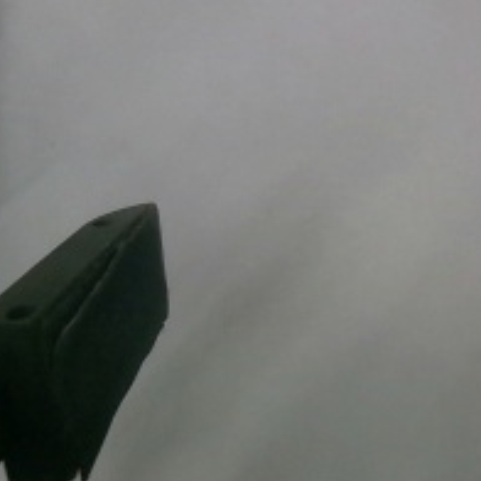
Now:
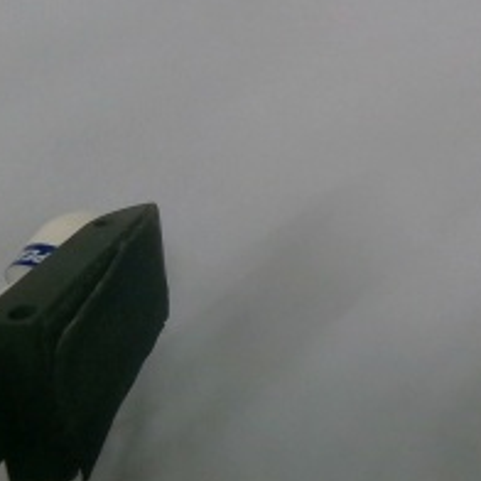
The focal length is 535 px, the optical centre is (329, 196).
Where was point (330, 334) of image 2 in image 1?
[152, 44]
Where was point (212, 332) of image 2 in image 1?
[52, 45]
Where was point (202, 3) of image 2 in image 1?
out of view
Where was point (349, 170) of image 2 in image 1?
out of view
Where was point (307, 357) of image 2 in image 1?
[134, 59]
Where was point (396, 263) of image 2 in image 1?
out of view
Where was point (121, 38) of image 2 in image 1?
out of view
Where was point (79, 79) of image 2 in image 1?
out of view
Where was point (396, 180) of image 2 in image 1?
out of view
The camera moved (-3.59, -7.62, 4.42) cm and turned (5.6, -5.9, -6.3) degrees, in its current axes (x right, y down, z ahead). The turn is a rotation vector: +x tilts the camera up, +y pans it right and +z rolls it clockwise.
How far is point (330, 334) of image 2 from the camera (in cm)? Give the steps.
Match in image 1: (152, 44)
Lens distortion: small
Corrected for the turn = (152, 44) rotated by (-5.6, 5.9, 6.3) degrees = (229, 88)
Disparity in y = 88 - 334 = -246 px
Pixels from centre = 88 - 196 = -108 px
Depth = (focal length × move down - pixels from centre × move ahead) / disparity = (535 × (-7.62) - (-108) × 4.42) / (-246) = (-4076.7 - (-477.36)) / (-246) = -3599.34 / (-246) = 14.6 cm
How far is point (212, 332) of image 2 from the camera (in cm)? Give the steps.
Match in image 1: (52, 45)
Lens distortion: small
Corrected for the turn = (52, 45) rotated by (-5.6, 5.9, 6.3) degrees = (138, 81)
Disparity in y = 81 - 332 = -251 px
Pixels from centre = 81 - 196 = -115 px
Depth = (focal length × move down - pixels from centre × move ahead) / disparity = (535 × (-7.62) - (-115) × 4.42) / (-251) = (-4076.7 - (-508.3)) / (-251) = -3568.4 / (-251) = 14.2 cm
